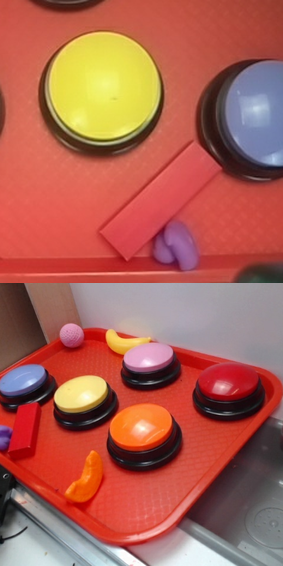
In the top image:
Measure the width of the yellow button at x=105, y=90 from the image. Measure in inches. 3.2 in
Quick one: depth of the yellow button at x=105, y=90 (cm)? 25.1 cm
